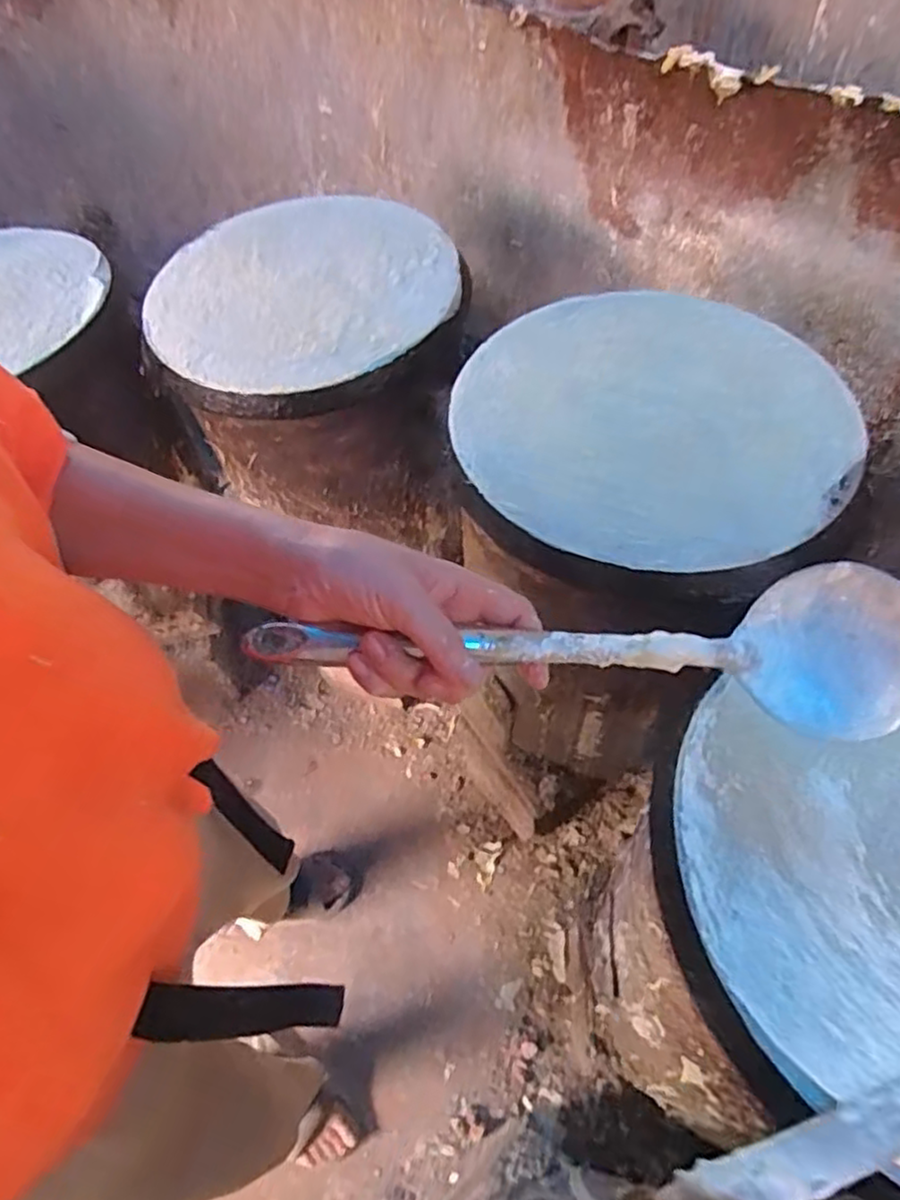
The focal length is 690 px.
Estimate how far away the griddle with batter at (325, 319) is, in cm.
81.7
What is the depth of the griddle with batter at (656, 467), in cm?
64.9
